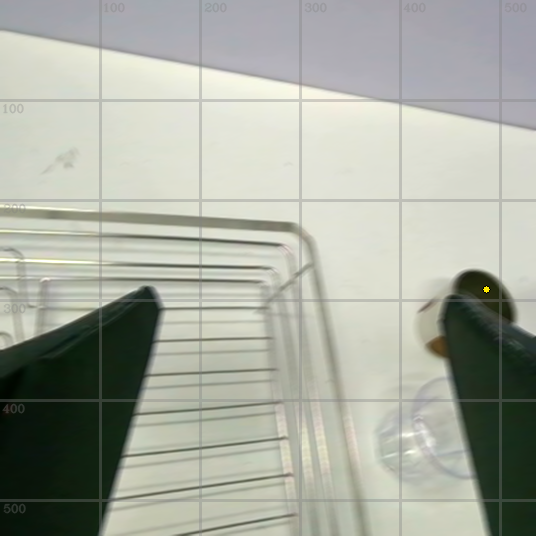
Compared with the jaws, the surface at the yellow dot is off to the right.
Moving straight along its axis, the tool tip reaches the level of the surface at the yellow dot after 0.22 m.
